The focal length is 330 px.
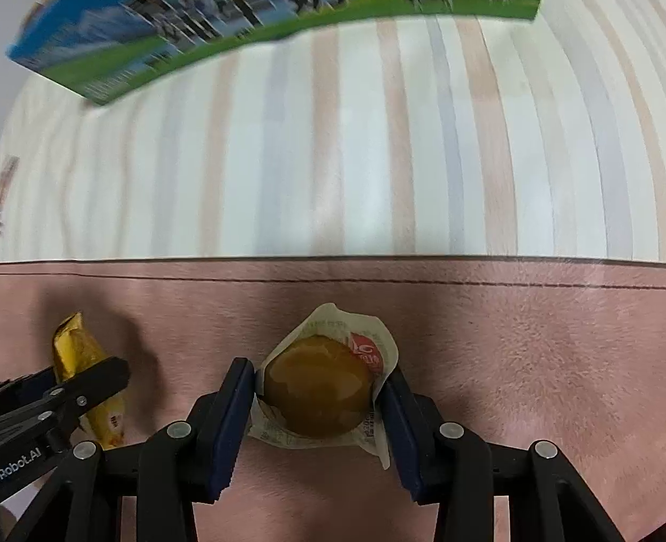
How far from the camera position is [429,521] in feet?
0.453

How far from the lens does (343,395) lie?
0.329 ft

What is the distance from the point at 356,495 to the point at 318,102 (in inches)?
8.32

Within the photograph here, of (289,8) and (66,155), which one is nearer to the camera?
(289,8)

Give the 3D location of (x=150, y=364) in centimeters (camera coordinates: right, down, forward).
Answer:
(-11.4, 5.9, 17.9)

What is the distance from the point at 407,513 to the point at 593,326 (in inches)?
5.33

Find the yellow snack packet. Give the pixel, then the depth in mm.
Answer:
(76,347), 141 mm

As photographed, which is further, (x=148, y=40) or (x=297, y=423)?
(x=148, y=40)

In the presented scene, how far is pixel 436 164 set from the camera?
0.142 metres

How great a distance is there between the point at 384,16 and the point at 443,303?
0.168 meters

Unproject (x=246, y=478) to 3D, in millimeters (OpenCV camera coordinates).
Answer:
(-50, 123, 164)

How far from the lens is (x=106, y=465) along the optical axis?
0.058 m

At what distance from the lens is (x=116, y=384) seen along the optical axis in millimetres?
144

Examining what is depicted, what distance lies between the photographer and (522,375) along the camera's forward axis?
12.8 centimetres

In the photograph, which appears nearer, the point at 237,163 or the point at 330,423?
the point at 330,423

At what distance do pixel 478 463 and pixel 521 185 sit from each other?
119 mm

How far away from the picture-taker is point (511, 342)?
13.0 cm

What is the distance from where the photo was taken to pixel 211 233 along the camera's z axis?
6.68 inches
